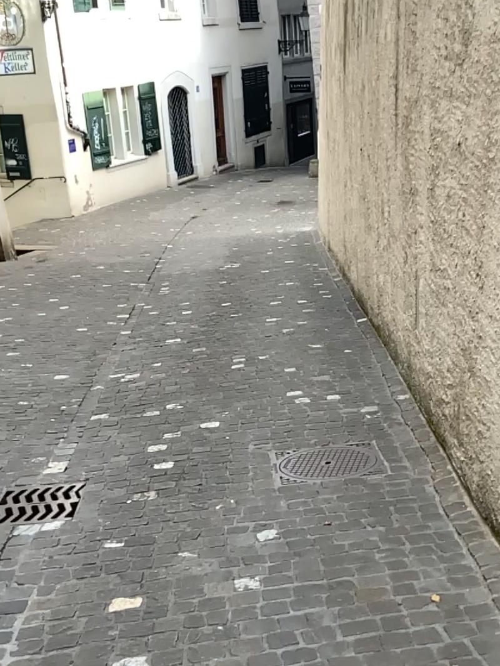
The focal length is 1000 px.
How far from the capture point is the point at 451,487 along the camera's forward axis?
164 inches

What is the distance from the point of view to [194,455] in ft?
16.2

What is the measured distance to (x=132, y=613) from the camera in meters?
3.29

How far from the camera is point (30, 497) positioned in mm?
4556

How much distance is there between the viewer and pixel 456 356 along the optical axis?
13.2 feet

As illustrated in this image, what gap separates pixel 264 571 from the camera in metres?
3.50

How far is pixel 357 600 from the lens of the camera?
3.20 metres

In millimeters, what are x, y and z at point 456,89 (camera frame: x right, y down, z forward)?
(805, -951, 3838)

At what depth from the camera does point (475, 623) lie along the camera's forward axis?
9.63ft

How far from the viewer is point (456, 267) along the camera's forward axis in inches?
156
